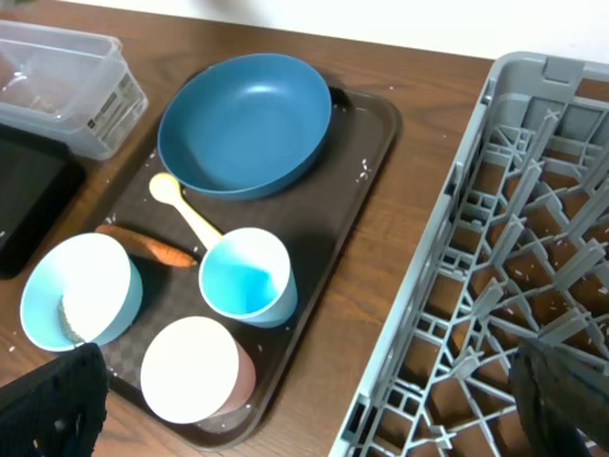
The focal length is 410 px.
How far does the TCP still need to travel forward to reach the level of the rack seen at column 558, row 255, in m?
0.250 m more.

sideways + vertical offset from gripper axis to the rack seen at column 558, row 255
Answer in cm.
Go 22.8 cm to the right and 10.3 cm down.

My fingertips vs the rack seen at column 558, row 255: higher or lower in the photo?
The fingertips are lower in the photo.

